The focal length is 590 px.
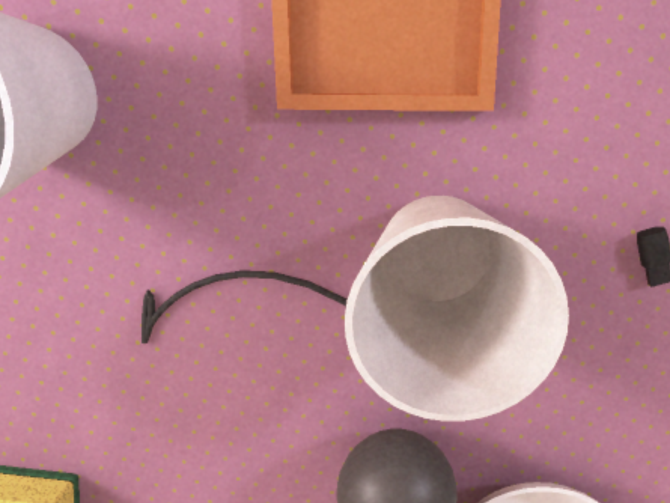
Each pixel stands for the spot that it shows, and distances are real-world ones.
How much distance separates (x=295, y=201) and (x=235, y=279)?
0.186 ft

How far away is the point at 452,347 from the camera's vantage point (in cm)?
28.1

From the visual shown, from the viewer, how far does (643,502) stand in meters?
0.356

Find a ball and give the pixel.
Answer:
(396, 478)

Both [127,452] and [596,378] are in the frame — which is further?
[127,452]

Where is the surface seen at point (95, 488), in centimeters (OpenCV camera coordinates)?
(-14.9, 14.8, 38.4)

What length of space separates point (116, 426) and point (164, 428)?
0.029 m

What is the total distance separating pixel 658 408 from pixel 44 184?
0.366m

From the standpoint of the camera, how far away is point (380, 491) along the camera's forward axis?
297 millimetres

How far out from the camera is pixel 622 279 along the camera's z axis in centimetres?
31.0

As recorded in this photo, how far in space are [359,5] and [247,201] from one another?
11.3 cm

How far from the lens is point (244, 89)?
296 mm

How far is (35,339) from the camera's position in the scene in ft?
1.156

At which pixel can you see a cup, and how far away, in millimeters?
(455, 312), 306 millimeters

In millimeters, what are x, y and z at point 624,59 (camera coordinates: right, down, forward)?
(141, -94, 275)

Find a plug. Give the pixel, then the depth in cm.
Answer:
(655, 255), 29.4 cm

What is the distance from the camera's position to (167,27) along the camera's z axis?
0.290 meters

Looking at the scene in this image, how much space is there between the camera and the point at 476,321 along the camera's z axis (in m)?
0.291

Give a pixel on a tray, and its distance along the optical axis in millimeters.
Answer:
(386, 41), 280 millimeters
